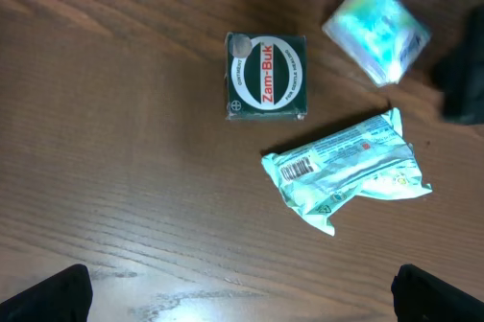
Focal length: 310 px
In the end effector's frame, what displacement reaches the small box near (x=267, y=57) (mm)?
Right: 20 mm, up: 47 mm, forward: 182 mm.
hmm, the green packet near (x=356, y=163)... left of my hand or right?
Right.
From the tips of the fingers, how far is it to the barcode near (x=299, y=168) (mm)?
Approximately 160 mm.
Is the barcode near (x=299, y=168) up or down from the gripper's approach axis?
Down.
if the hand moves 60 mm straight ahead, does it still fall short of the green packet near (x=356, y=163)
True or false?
True.
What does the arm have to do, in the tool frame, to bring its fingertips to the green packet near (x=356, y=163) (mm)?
Right: 90 mm, down: 27 mm, forward: 149 mm.
